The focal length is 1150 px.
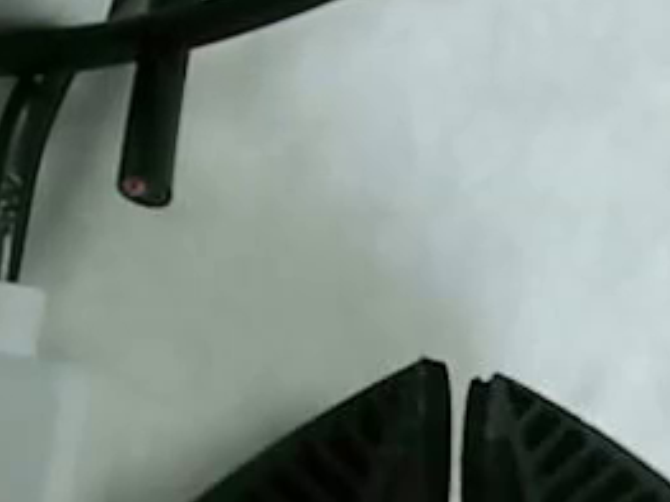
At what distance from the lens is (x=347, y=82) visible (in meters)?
0.139

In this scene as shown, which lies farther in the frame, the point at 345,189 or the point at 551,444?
the point at 345,189

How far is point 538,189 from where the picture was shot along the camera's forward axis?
0.137 metres

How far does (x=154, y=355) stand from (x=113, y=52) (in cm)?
3.5

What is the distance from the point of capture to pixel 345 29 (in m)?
0.139

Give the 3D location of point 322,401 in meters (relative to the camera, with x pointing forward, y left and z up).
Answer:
(0.137, 0.001, -0.018)

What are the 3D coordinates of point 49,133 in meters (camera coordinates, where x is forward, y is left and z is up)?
(0.141, 0.033, 0.014)

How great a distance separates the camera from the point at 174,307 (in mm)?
138

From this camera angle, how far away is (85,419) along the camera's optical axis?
0.124 metres

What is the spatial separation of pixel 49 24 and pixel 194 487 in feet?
0.178

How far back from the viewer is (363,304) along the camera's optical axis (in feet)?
0.449

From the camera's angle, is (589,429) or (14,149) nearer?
(589,429)

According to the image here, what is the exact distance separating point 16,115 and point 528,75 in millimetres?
59

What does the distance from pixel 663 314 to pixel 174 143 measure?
60 mm

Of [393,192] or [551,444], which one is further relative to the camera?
[393,192]

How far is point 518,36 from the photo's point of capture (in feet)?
0.453

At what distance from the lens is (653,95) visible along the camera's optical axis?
13.6 centimetres

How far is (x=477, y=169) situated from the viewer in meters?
0.137

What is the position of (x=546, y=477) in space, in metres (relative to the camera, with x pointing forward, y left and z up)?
(0.109, -0.020, -0.022)
